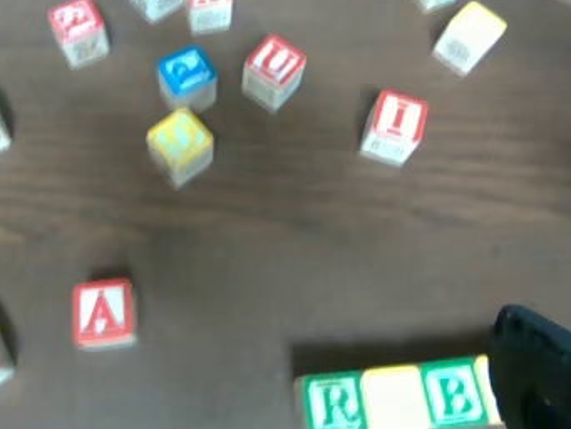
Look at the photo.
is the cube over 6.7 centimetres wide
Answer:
no
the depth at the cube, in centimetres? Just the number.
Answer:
28.4
